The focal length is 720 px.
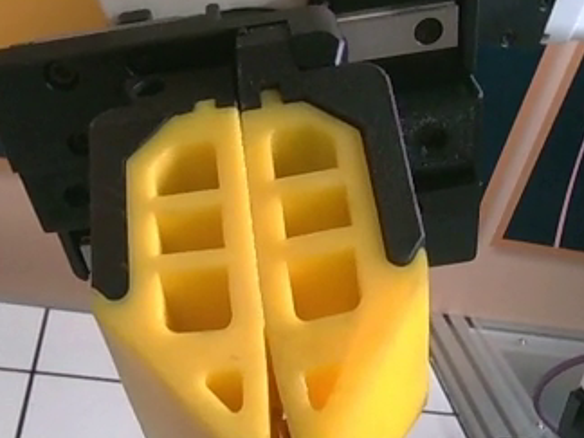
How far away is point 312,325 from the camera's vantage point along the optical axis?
10.2 cm

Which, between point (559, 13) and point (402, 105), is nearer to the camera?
point (402, 105)

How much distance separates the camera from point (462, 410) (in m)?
0.705

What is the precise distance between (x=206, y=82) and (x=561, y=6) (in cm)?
18.2

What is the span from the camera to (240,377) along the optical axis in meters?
0.098

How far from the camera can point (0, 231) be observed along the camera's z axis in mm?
724

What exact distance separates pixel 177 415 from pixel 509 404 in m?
0.697

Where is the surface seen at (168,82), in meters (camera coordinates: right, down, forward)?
(-0.023, -0.025, 0.131)

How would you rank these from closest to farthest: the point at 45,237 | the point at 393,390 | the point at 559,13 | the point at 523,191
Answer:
the point at 393,390
the point at 559,13
the point at 45,237
the point at 523,191

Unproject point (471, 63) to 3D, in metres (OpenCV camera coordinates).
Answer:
(0.039, -0.034, 0.158)

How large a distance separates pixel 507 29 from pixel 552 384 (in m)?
0.648

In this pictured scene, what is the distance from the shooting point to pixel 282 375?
0.098 metres

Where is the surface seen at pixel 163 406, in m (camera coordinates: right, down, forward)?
(-0.019, 0.028, 0.104)

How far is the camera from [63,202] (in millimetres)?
156

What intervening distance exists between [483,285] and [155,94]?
2.552 feet

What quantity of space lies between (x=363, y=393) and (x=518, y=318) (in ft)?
2.768

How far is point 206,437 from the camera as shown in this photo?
9.6 centimetres

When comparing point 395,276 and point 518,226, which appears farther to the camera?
point 518,226

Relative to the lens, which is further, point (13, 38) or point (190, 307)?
point (13, 38)

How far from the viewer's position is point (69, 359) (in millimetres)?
623

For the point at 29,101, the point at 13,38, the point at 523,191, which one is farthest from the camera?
the point at 523,191

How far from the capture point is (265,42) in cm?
12.9
